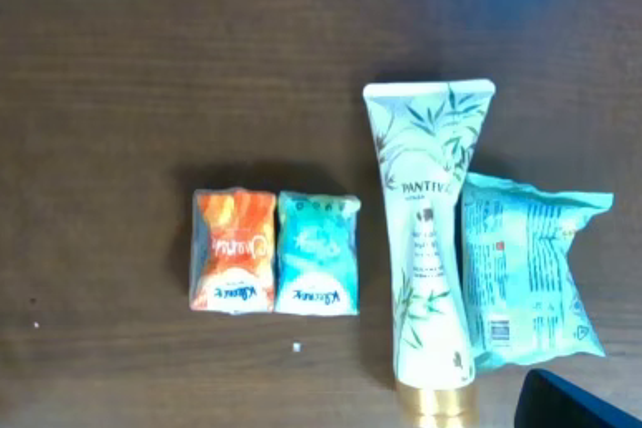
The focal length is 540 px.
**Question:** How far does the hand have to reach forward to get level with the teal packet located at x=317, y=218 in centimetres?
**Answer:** Around 22.0 cm forward.

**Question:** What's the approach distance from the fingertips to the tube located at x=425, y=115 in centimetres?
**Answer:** Roughly 24.3 cm.

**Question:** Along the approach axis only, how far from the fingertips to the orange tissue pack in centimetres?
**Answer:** Approximately 21.7 cm.

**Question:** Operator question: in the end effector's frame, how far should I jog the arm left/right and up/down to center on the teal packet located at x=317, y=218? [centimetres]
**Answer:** Move 3.7 cm right and 7.3 cm down.

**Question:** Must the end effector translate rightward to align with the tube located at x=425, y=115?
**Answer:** Yes.

